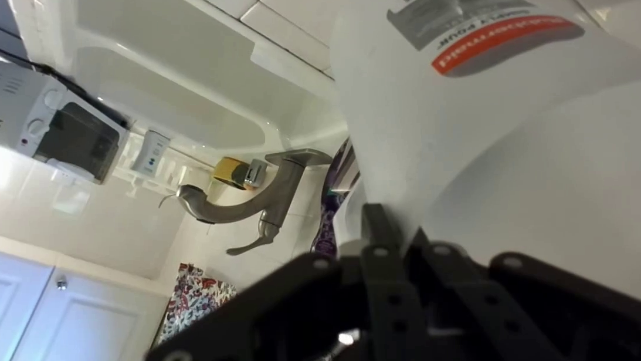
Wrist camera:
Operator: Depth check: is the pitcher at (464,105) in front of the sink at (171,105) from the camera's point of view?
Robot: Yes
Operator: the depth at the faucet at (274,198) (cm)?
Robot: I'd estimate 87.2 cm.
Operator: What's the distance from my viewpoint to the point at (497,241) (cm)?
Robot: Maybe 19.8 cm.
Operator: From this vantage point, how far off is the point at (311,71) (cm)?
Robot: Around 49.4 cm.
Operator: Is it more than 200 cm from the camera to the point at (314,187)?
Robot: No
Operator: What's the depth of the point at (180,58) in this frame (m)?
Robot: That's 0.736 m.
